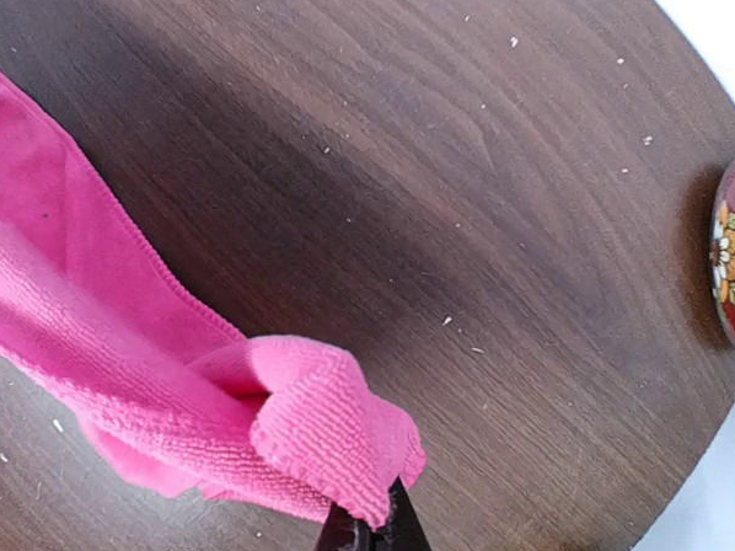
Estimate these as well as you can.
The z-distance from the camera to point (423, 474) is 21.1 cm.
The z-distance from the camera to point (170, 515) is 19.5 cm.
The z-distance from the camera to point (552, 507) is 22.1 cm.
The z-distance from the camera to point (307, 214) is 20.4 cm.
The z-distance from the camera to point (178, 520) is 19.6 cm.
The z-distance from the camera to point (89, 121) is 19.0 cm.
